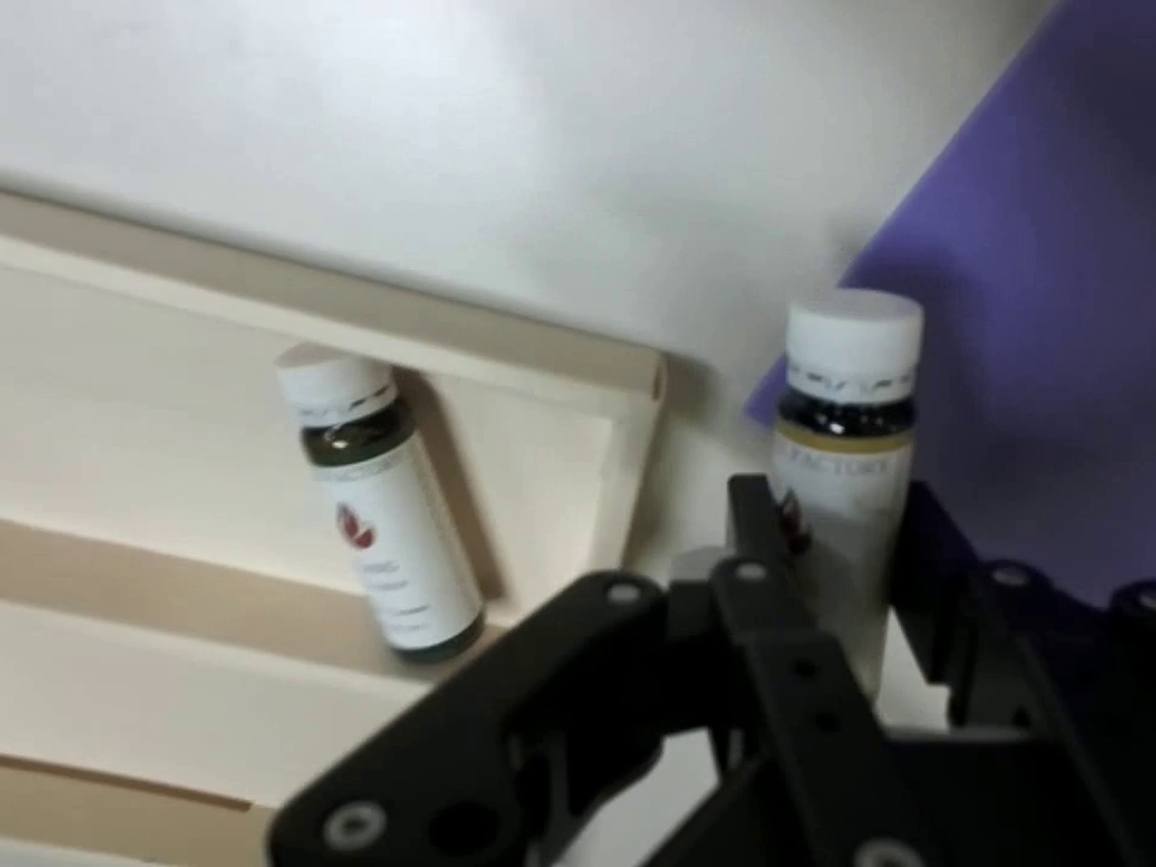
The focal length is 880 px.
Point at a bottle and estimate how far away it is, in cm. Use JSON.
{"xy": [361, 441], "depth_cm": 18.2}
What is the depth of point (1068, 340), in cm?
19.3
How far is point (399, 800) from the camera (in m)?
0.08
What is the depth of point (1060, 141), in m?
0.17
